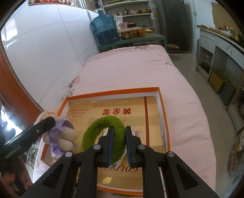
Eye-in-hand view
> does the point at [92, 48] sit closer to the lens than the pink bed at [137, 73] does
no
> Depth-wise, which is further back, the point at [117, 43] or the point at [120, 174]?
the point at [117, 43]
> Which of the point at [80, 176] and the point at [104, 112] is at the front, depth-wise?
the point at [80, 176]
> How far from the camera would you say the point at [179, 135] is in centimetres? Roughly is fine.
16cm
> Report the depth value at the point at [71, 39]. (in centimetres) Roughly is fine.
47cm
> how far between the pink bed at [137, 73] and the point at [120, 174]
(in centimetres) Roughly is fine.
33cm
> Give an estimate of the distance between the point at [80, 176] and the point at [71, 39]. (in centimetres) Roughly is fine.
72cm
